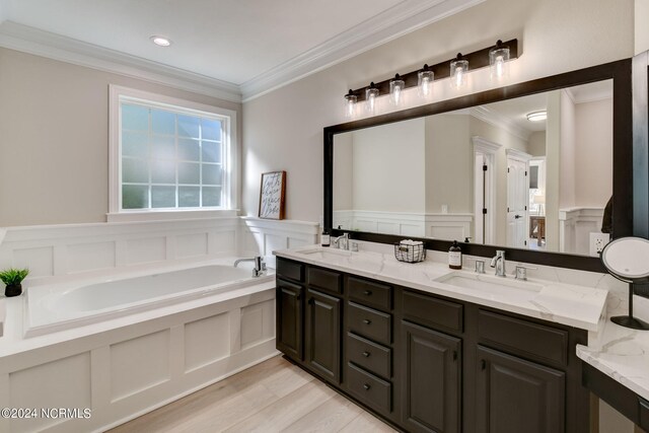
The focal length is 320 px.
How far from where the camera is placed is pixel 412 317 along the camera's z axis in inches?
67.7

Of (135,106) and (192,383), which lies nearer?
(192,383)

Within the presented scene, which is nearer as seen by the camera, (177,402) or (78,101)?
(177,402)

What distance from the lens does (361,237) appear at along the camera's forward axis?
8.61 feet

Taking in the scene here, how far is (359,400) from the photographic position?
2.04 metres

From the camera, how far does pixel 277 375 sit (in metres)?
2.45

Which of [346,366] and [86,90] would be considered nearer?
[346,366]

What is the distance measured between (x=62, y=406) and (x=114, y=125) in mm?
2381

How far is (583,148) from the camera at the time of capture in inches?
60.6

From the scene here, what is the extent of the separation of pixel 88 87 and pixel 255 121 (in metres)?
1.60

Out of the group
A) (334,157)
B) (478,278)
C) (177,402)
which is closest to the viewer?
(478,278)

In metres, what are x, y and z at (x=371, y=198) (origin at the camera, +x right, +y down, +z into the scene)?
(0.38, -0.15, 2.52)

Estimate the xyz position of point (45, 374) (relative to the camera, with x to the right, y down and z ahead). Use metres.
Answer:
(-1.50, 0.85, 1.70)

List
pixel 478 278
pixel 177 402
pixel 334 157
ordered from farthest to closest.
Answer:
pixel 334 157
pixel 177 402
pixel 478 278

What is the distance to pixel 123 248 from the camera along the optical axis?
3.12 metres

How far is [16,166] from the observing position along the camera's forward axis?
101 inches

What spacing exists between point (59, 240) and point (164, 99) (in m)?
1.69

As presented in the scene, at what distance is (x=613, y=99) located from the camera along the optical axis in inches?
57.3

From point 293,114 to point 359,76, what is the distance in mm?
891

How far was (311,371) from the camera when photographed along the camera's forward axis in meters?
2.40

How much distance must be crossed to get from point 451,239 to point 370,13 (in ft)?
5.61

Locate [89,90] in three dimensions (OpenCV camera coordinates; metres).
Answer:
(-2.15, -1.15, 2.89)

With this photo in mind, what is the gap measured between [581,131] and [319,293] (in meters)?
1.76
